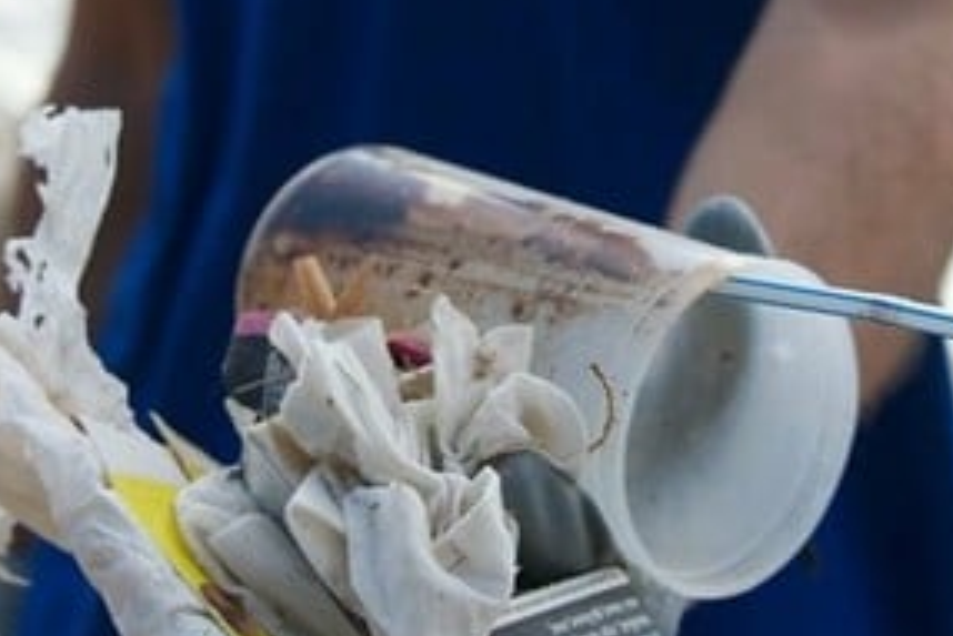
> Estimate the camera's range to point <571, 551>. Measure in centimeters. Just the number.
107.8
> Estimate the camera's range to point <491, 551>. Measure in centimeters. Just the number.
104.2
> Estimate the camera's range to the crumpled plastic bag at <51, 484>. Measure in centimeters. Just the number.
106.0
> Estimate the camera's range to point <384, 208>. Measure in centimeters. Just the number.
118.2
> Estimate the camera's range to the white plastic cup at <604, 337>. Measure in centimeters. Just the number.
111.4
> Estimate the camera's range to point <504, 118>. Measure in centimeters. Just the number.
147.3
